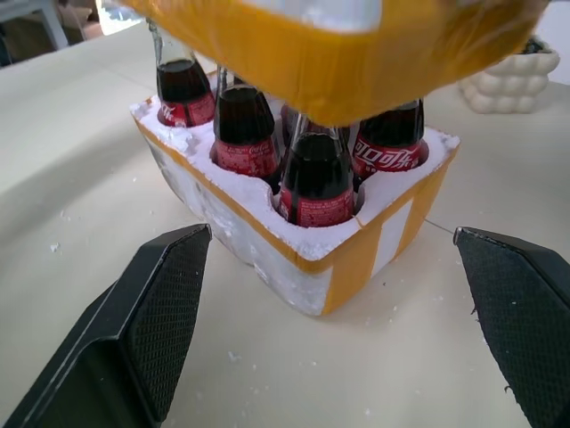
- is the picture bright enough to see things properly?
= yes, it's brightly lit and most things are easy to make out, though it's a bit soft.
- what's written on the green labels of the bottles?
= the labels are red, not green
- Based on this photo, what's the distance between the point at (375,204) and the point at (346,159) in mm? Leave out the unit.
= 37
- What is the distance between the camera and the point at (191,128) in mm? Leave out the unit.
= 305
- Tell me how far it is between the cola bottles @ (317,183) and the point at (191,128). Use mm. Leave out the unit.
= 149
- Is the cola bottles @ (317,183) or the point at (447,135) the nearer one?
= cola bottles @ (317,183)
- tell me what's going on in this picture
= a white foam box edged with yellow-orange tape sits on a pale tabletop, holding several glass bottles of dark drink. a taped foam piece, maybe the lid, hangs above it, and two black gripper fingers show at the sides. there's a bumpy white pot in the background.
